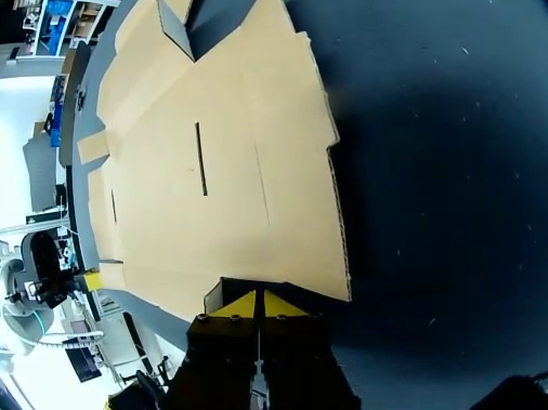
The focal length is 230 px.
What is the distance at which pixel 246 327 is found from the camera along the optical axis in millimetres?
72

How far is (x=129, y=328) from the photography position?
259.2 cm

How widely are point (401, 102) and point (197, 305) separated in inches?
6.39

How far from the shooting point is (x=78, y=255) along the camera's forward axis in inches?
36.46

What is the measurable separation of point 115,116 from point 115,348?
3749 mm

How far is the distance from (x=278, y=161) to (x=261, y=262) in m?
0.048

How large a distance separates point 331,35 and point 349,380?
160 mm

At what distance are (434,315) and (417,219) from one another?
0.039 m

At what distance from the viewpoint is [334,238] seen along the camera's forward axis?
3.05 inches

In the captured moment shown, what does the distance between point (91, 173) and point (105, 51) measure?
0.298 m

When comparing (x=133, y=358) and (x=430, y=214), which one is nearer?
(x=430, y=214)

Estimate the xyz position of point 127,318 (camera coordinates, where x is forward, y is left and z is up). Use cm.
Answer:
(261.1, 220.0, -171.1)

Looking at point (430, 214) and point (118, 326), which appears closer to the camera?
point (430, 214)

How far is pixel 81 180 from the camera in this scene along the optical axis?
40.9 cm

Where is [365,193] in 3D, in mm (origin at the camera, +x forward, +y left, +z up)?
(78, -33, 4)

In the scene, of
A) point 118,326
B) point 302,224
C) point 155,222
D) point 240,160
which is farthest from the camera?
point 118,326

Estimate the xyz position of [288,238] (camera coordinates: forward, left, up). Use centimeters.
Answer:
(9.4, -0.6, -1.4)

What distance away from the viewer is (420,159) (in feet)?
0.214

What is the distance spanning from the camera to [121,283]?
0.751 ft

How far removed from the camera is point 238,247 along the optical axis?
11.4cm

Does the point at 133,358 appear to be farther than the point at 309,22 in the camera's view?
Yes

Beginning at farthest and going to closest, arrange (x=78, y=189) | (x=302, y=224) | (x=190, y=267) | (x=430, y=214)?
(x=78, y=189) > (x=190, y=267) > (x=302, y=224) > (x=430, y=214)

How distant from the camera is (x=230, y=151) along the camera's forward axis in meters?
0.112
